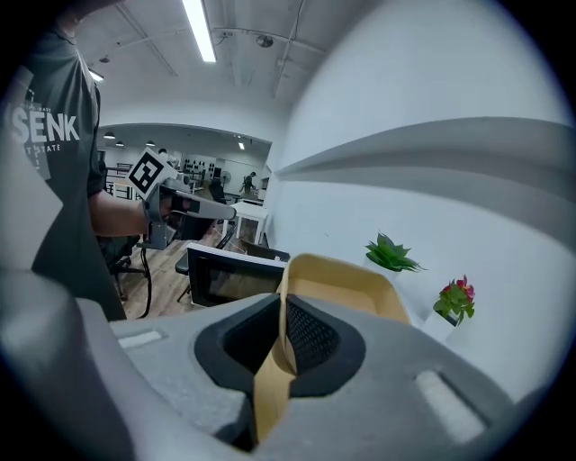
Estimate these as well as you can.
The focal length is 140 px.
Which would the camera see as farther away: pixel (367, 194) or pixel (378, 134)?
pixel (367, 194)

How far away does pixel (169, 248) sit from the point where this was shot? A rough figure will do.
around 1686 millimeters

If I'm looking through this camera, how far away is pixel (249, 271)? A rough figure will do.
around 390 millimeters

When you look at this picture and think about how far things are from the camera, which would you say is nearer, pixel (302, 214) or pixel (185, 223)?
pixel (185, 223)

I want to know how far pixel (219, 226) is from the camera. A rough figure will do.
around 3012 millimeters

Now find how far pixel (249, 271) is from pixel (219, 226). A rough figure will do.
around 3021 millimeters

